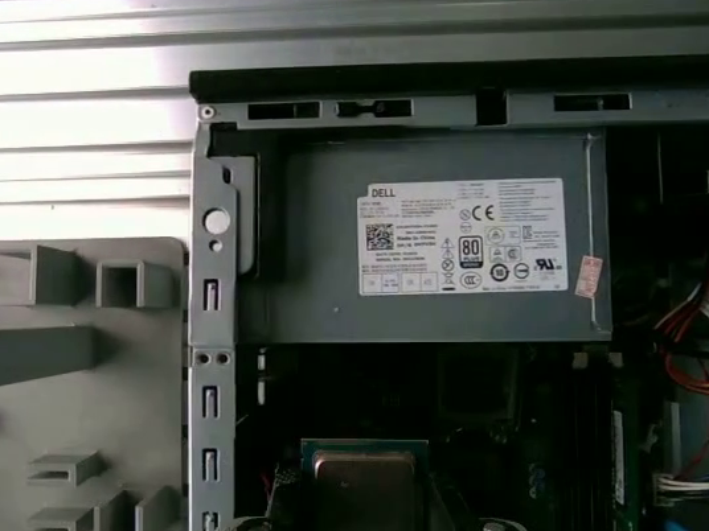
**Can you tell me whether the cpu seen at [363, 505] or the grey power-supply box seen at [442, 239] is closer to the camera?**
the cpu

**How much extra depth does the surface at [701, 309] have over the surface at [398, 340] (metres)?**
around 0.099 metres

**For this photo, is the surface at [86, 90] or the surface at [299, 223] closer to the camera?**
the surface at [299, 223]

